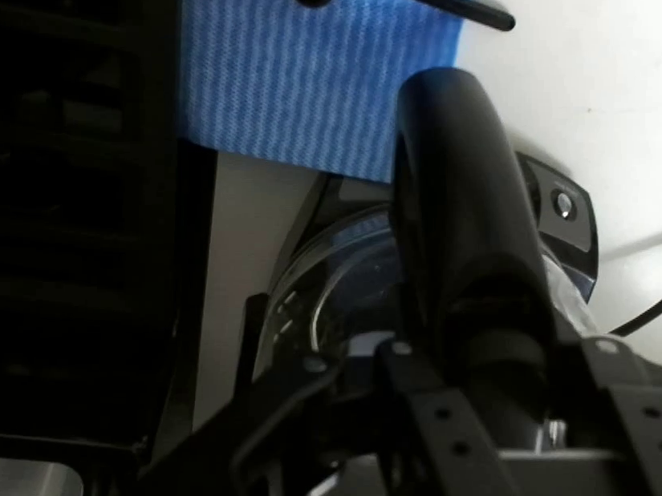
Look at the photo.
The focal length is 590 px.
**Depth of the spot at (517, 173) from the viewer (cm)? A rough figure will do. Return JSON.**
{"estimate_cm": 17}

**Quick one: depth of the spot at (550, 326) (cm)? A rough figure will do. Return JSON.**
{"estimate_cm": 14}

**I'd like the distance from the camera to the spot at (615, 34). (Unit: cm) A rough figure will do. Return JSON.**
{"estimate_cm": 27}

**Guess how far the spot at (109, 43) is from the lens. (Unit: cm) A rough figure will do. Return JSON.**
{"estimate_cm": 24}

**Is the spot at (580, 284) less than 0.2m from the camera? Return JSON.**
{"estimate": false}

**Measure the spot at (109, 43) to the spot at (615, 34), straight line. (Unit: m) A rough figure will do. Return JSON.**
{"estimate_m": 0.22}

